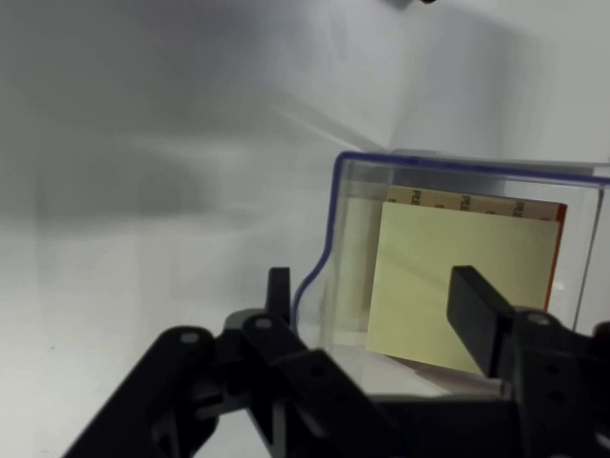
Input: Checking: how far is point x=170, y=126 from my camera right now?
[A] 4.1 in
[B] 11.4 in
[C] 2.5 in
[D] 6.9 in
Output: D
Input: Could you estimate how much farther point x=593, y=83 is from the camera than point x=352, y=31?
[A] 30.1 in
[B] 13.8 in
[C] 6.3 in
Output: C
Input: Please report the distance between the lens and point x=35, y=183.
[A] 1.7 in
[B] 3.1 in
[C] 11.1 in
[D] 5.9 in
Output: D
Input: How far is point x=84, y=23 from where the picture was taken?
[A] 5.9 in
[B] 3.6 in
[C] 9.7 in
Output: A
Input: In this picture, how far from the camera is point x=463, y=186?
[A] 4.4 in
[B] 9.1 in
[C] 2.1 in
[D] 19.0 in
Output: B
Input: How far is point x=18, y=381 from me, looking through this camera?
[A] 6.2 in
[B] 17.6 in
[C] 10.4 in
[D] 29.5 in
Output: A
